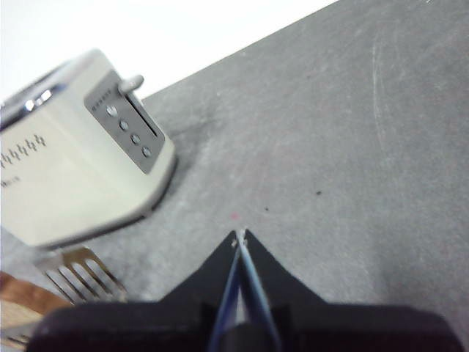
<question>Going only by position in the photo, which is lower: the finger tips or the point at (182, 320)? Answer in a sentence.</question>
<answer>In the photo, the point at (182, 320) appears lower than the finger tips.</answer>
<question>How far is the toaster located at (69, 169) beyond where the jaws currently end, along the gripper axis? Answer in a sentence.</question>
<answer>Moving straight along its axis, the tool tip reaches the level of the toaster located at (69, 169) after 23.2 centimeters.</answer>
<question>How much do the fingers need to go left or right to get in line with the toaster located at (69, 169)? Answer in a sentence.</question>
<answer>The TCP must translate sideways to align with the toaster located at (69, 169), by 18.4 centimeters left.</answer>
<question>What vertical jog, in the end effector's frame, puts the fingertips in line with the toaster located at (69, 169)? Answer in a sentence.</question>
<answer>The up/down move of the end effector in its own frame that lines it up with the toaster located at (69, 169) is 5.2 centimeters down.</answer>
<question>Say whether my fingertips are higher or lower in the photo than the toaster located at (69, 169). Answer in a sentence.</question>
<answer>The fingertips are lower in the photo.</answer>
